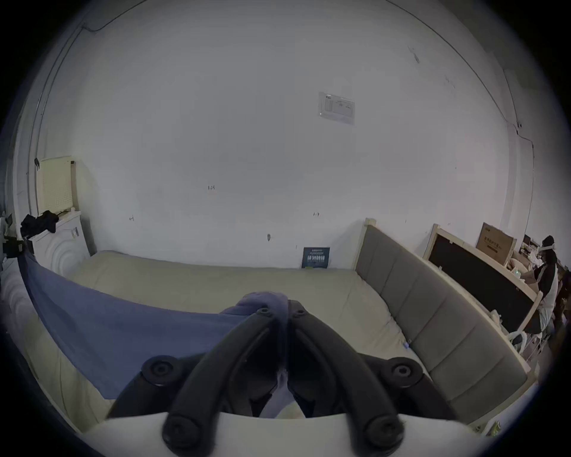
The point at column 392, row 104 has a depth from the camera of 77.7 cm.
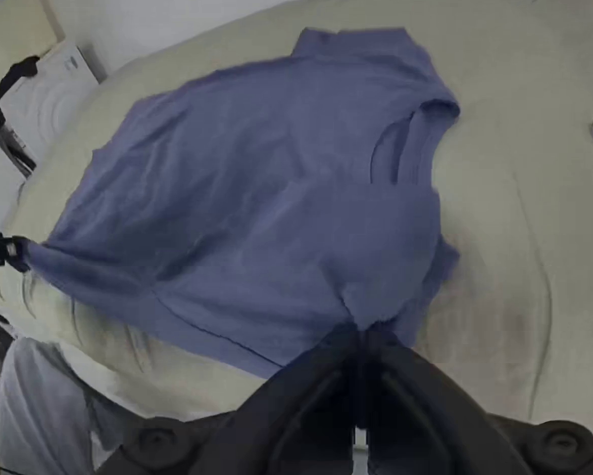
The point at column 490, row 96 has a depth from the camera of 25.0 cm.
